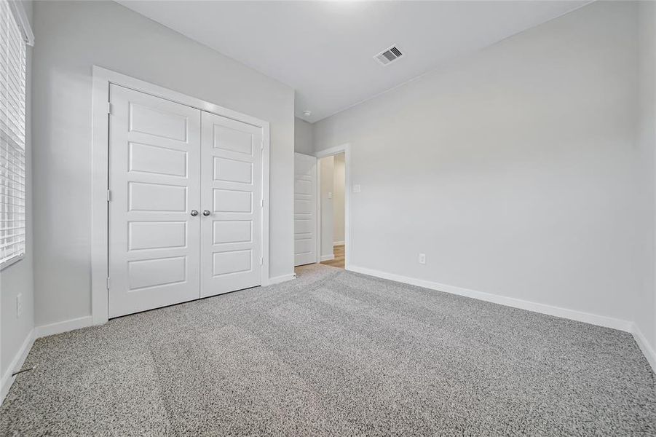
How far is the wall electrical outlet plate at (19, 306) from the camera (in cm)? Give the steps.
Opposite edges: (19, 293), (19, 316)
True size ~ 14.1 cm
Size in pixels = 316 - 293 = 23 px
Focal length ~ 240 px
Depth = focal length * true size / size in pixels = 240 * 14.1 / 23 = 147.1 cm
